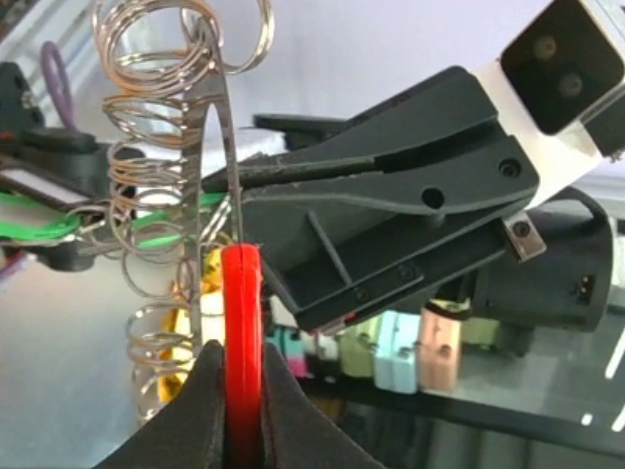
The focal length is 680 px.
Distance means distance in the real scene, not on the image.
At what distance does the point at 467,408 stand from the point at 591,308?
380.8 cm

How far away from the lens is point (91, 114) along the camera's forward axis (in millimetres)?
634

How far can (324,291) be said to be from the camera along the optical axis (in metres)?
0.251

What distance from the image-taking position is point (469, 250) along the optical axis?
265mm

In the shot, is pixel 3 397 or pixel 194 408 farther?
pixel 3 397

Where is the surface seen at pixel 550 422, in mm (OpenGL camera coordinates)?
(1310, -1046, -3861)

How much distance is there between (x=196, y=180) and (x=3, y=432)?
49.7 centimetres

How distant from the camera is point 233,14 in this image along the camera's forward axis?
68.7 cm

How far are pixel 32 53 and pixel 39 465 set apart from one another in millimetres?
386

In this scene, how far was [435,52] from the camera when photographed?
2.194 feet

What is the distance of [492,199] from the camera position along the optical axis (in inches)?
9.38

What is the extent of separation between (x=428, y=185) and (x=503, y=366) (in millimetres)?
4022

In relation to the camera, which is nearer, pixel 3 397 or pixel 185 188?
pixel 185 188

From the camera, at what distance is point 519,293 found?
1.051ft

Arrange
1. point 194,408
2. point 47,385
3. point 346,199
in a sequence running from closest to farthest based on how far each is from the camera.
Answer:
point 194,408 → point 346,199 → point 47,385

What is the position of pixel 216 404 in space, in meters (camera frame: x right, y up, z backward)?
(-0.015, -0.025, -0.100)

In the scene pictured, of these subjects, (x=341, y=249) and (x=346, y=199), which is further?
(x=341, y=249)

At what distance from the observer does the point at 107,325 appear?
0.720 metres

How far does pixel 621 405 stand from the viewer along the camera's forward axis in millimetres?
3885

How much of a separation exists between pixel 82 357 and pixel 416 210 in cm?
54.6

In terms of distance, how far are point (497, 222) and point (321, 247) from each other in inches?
2.74

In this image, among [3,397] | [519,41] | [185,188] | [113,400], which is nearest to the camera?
[185,188]

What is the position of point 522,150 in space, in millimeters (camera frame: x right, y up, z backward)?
(73, 30, -247)
